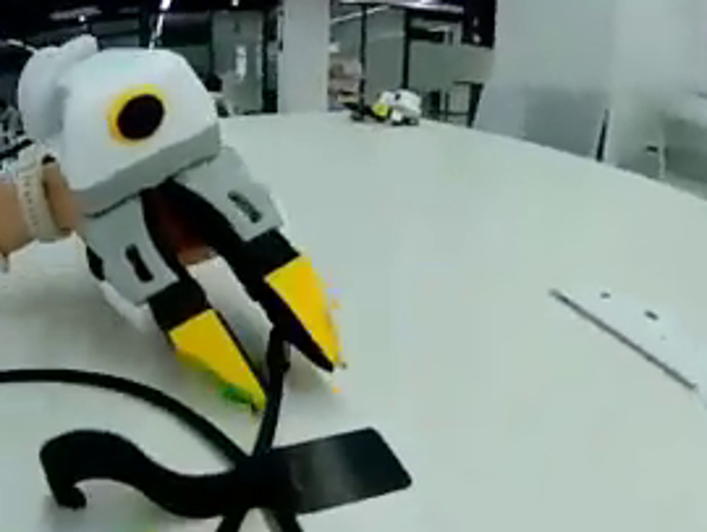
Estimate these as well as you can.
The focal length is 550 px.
> Is the point at <399, 289> at a shallower depth than the point at <163, 520>? Write 1 for yes and 0 for no.
0
> Of the point at <271, 153> and the point at <399, 528>, which is a longer way from the camera?
point at <271, 153>
> I want to know how far the point at <454, 294> is from the camera. Answer in centimeters. Leave out the unit.
32.8
> Camera distance of the point at <650, 155>? Answer in centimeters. Leave out the unit.
241.6
> How far away from the viewer does the point at <223, 284> sit? Answer in centimeters. Leave out the unit.
33.8
